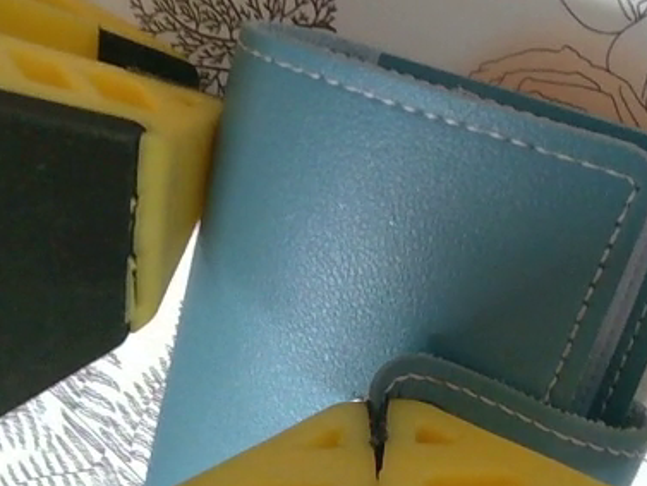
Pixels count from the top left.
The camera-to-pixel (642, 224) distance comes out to 0.081 m.
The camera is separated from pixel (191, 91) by 0.113 m.
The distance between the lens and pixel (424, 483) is 0.071 m.
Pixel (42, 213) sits 0.084 m from the camera.
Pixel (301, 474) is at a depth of 0.074 m.
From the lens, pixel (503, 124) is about 0.084 m away.
